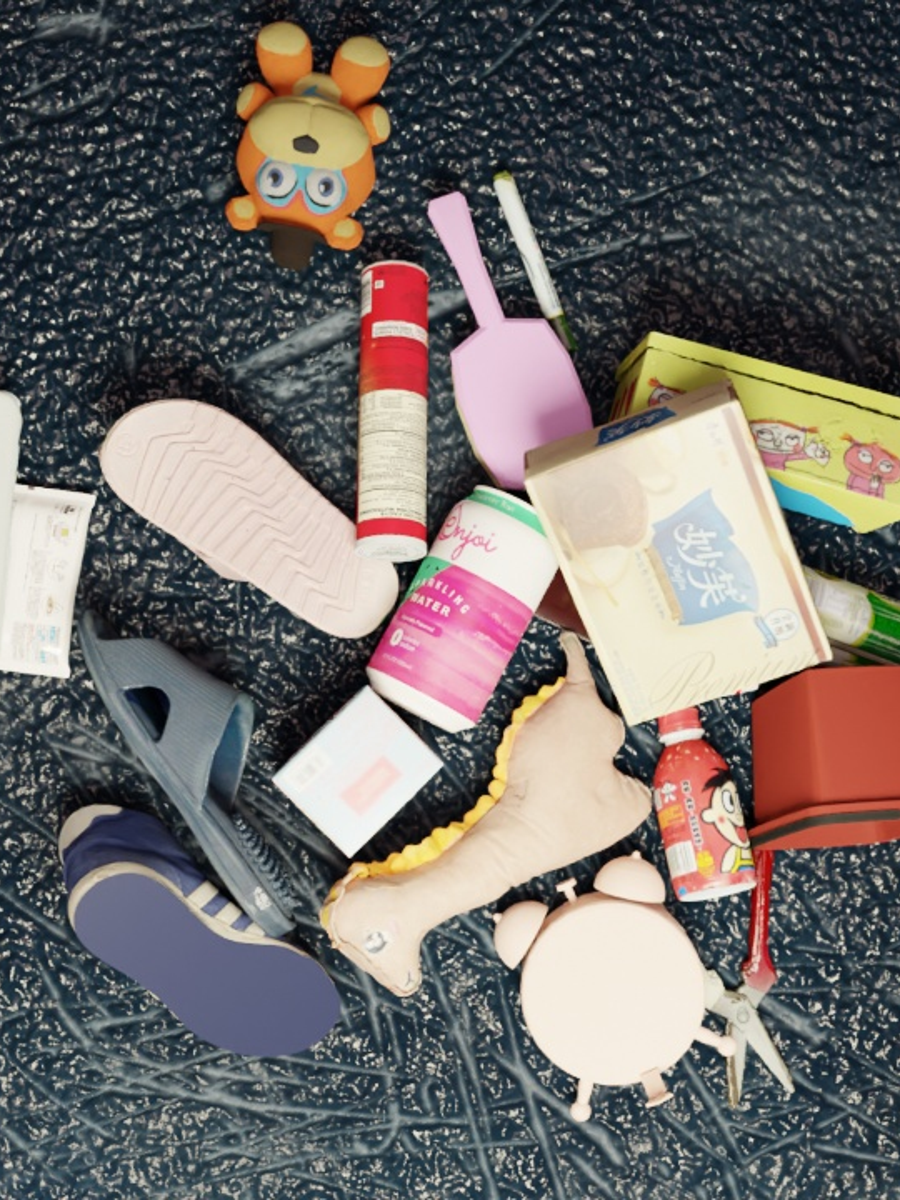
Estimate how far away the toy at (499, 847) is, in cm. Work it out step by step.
Edges: (616, 714), (375, 980)
Real size across the line of sight ≈ 25.6 cm
Size in pixels = sqrt((616 - 375)^2 + (980 - 714)^2) = 359 px
Focal length ≈ 1530 px
Distance from the camera = focal length * real size / size in pixels = 1530 * 25.6 / 359 = 109.1 cm
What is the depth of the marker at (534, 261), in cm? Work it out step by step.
Edges: (500, 170), (570, 353)
Real size across the line of sight ≈ 14.9 cm
Size in pixels = sqrt((570 - 500)^2 + (353 - 170)^2) = 196 px
Distance from the camera = focal length * real size / size in pixels = 1530 * 14.9 / 196 = 116.3 cm
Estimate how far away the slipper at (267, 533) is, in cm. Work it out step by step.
Edges: (120, 418), (386, 616)
Real size across the line of sight ≈ 24.0 cm
Size in pixels = sqrt((386 - 120)^2 + (616 - 418)^2) = 332 px
Distance from the camera = focal length * real size / size in pixels = 1530 * 24.0 / 332 = 110.6 cm
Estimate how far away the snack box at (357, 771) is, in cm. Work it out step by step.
Edges: (309, 818), (406, 722)
Real size across the line of sight ≈ 9.7 cm
Size in pixels = sqrt((406 - 309)^2 + (818 - 722)^2) = 136 px
Distance from the camera = focal length * real size / size in pixels = 1530 * 9.7 / 136 = 109.1 cm
